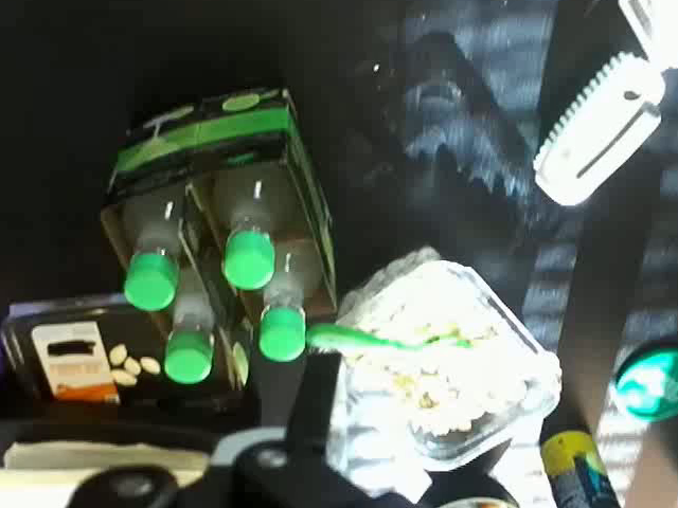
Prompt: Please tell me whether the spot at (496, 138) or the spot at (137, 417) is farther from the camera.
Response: My answer is the spot at (137, 417).

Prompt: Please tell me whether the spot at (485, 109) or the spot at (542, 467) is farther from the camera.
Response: My answer is the spot at (542, 467).

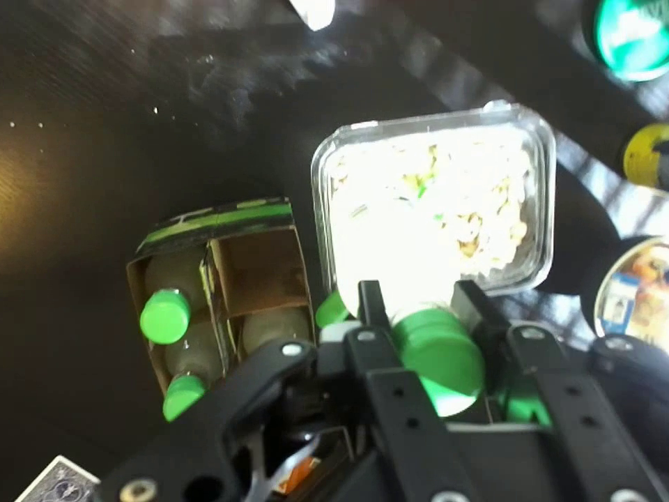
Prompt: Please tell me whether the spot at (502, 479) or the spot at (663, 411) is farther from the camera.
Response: My answer is the spot at (663, 411).

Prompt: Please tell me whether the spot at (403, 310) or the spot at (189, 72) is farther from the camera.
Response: My answer is the spot at (189, 72).

